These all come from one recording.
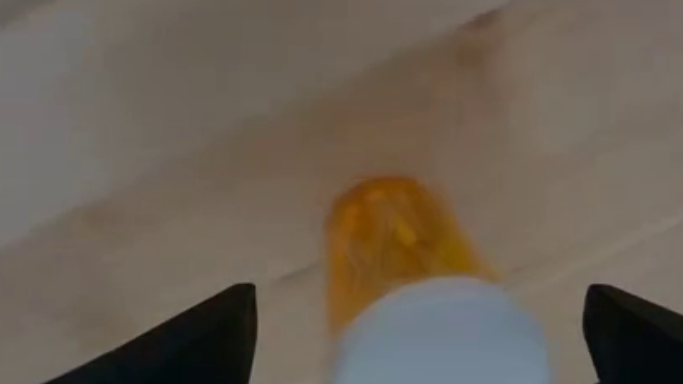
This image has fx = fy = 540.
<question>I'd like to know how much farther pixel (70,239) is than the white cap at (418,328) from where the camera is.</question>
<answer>0.059 m</answer>
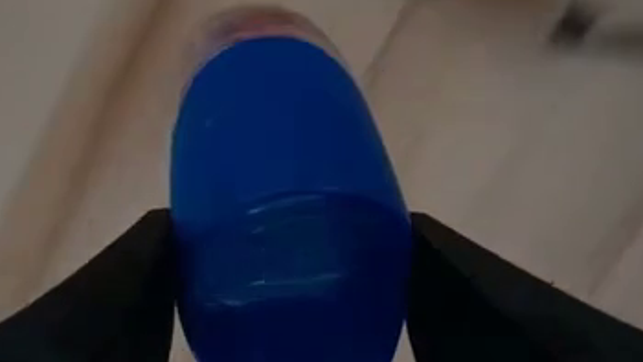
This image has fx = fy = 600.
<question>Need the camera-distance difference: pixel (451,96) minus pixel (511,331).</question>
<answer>0.169 m</answer>
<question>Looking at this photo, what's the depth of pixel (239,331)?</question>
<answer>0.091 m</answer>
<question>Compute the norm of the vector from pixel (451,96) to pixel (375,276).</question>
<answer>0.162 m</answer>
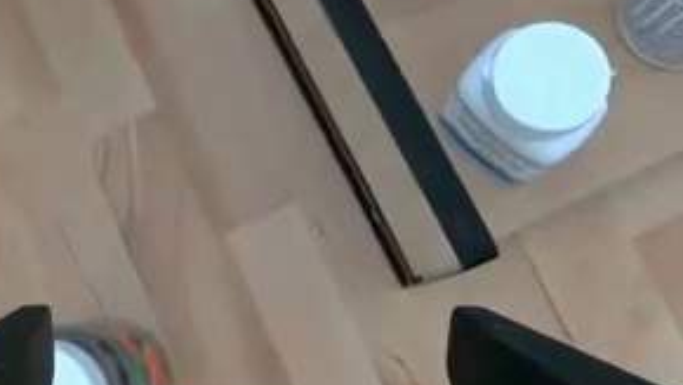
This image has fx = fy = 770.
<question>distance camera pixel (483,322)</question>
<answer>0.104 m</answer>
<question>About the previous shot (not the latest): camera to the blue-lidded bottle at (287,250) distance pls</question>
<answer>0.089 m</answer>
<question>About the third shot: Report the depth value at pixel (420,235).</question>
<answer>0.358 m</answer>
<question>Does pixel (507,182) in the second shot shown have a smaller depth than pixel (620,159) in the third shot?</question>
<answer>yes</answer>
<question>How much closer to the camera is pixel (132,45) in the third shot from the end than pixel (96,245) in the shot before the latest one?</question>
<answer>0.083 m</answer>
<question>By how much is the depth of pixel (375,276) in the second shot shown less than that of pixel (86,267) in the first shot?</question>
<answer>0.071 m</answer>
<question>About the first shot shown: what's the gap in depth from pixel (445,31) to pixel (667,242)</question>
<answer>0.035 m</answer>
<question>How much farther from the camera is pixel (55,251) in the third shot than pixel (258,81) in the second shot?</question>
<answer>0.293 m</answer>
